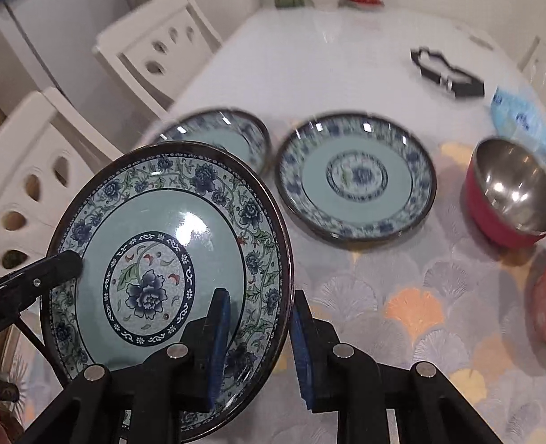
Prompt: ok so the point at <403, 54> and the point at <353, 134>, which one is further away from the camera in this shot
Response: the point at <403, 54>

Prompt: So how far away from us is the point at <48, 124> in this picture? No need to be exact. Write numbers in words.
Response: thirty-three centimetres

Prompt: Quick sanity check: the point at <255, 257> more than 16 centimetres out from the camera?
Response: nope

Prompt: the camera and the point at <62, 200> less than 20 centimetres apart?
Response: nope

